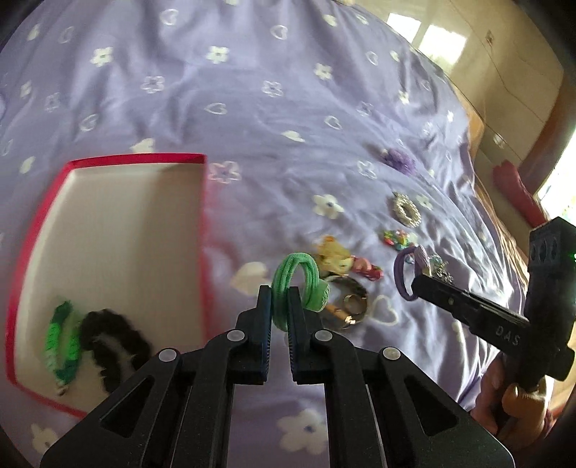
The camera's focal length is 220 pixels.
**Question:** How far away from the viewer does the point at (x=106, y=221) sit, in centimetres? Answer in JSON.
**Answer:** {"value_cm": 19.3}

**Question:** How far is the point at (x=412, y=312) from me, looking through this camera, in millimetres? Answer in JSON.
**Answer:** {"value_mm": 213}

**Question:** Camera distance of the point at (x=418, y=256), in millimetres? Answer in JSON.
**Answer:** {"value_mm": 161}

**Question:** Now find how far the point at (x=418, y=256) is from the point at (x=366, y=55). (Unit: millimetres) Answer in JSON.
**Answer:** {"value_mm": 528}

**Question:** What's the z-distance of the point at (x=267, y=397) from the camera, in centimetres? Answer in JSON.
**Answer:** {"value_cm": 13.8}

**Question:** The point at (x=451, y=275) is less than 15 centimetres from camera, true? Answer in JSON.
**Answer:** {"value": false}

